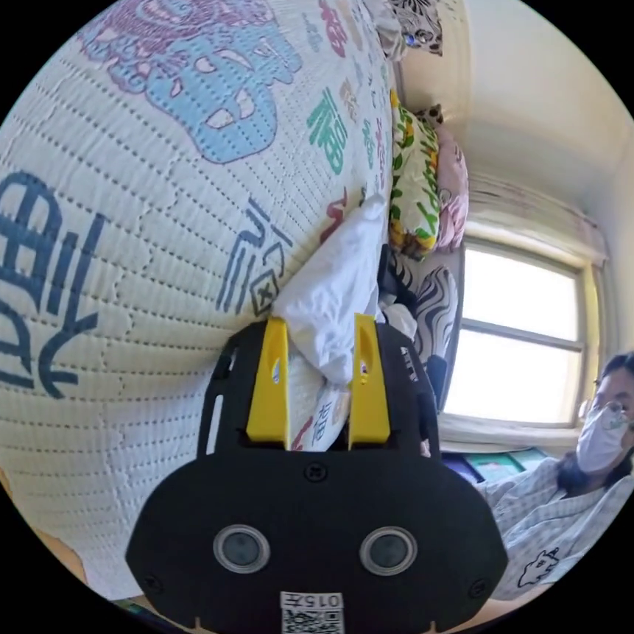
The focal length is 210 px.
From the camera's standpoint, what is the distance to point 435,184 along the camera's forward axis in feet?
2.820

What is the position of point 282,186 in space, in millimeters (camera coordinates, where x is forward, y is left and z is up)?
(126, 25, 90)

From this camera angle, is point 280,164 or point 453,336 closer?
point 280,164

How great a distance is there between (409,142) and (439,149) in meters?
0.334

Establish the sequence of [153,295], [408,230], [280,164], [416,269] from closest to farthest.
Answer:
[153,295]
[280,164]
[408,230]
[416,269]

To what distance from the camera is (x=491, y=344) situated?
48.43 inches

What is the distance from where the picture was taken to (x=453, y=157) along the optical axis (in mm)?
845

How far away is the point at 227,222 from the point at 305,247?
8.9cm

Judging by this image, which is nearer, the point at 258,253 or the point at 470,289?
the point at 258,253

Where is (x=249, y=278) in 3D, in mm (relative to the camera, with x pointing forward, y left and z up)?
(117, 40, 22)

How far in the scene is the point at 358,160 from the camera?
25.9 cm

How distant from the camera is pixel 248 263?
0.114 m

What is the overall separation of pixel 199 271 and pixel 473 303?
1775 mm

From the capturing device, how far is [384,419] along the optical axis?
0.066 meters

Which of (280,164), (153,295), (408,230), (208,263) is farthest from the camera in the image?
(408,230)

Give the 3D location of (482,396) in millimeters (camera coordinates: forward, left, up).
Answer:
(1190, -1241, -610)

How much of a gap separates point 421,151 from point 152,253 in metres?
1.286

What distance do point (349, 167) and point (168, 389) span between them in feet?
0.984

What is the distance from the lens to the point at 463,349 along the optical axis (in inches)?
51.03

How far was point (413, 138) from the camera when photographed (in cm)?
74.7

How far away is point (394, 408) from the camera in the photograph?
0.069m

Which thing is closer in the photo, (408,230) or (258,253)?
(258,253)

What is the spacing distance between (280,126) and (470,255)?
185.1 centimetres
